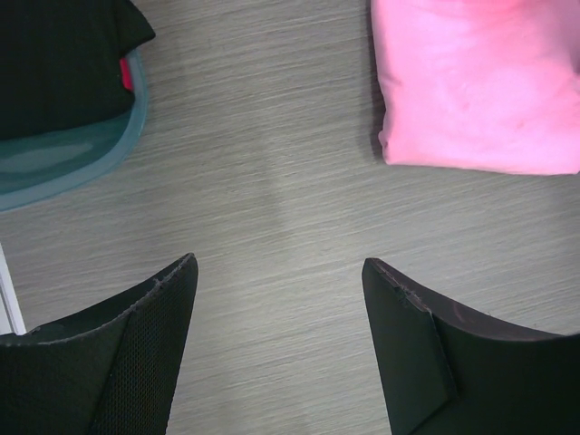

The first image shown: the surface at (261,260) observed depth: 390 millimeters.
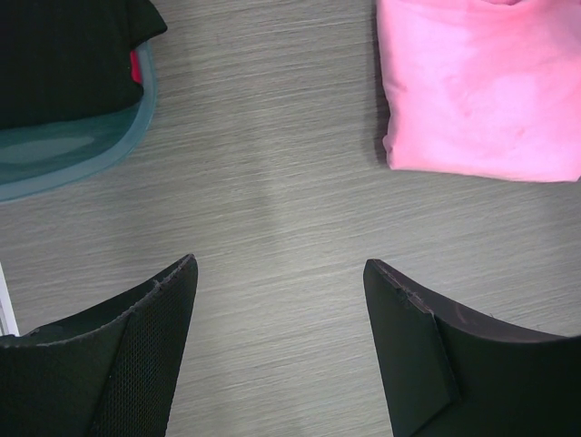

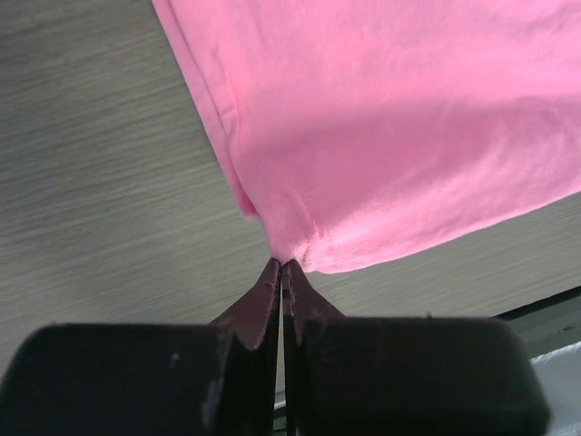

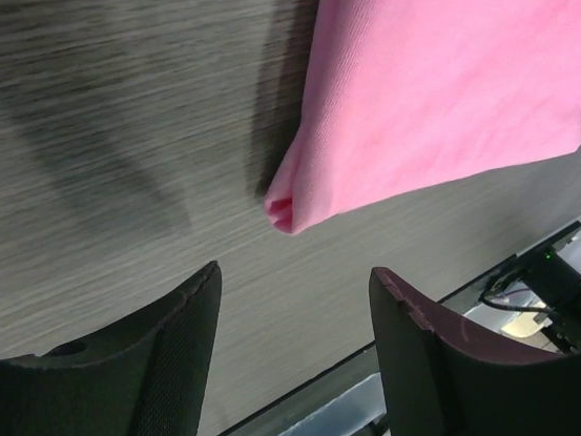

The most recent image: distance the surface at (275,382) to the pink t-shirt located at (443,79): 289 millimeters.
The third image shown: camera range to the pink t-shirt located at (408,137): 214 millimeters.
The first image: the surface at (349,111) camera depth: 382 millimeters.
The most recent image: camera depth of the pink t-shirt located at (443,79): 156 millimeters.
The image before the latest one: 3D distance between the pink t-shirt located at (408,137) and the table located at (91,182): 184 millimeters.
